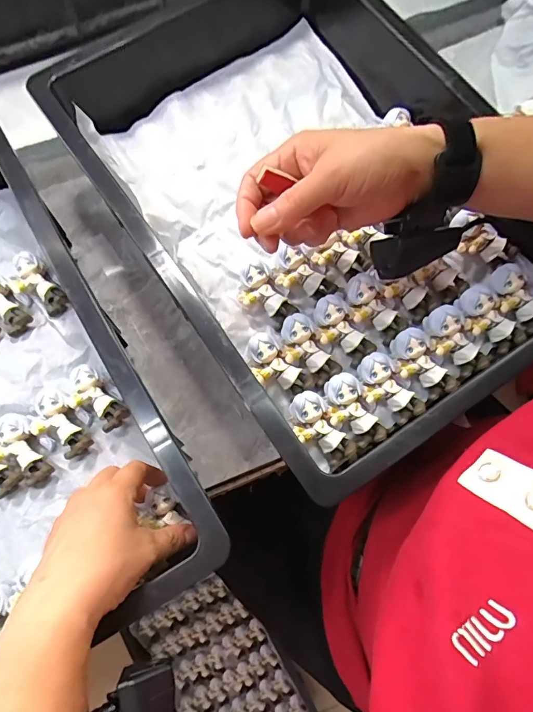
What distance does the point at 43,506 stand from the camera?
0.34m

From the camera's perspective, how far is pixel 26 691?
0.17m

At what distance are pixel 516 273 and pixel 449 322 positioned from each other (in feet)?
0.23

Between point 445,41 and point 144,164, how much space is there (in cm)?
34.8

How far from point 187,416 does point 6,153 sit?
0.832 ft

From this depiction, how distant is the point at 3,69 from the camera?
0.54 metres

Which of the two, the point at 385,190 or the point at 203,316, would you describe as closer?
the point at 385,190

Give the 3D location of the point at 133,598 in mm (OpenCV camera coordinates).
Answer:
(-80, 149, 232)

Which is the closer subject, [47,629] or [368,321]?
[47,629]

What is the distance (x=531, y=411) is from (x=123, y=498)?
0.872 ft

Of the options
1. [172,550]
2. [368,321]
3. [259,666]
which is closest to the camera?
[172,550]

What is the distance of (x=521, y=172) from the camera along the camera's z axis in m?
0.29

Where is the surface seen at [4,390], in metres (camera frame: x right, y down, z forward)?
(-0.230, 0.036, 0.375)

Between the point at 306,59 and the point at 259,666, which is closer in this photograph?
the point at 306,59

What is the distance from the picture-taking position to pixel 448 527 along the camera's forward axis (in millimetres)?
211

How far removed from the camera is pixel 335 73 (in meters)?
0.46

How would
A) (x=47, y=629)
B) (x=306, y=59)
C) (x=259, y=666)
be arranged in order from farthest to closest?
(x=259, y=666) → (x=306, y=59) → (x=47, y=629)

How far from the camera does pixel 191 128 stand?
1.490 feet

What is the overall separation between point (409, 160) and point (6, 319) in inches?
14.29

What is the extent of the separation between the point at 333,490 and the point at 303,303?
0.621ft

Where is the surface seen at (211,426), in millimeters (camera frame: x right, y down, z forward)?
(-49, 69, 372)

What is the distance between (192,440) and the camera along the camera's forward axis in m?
0.37

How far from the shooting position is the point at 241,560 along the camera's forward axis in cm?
48.7
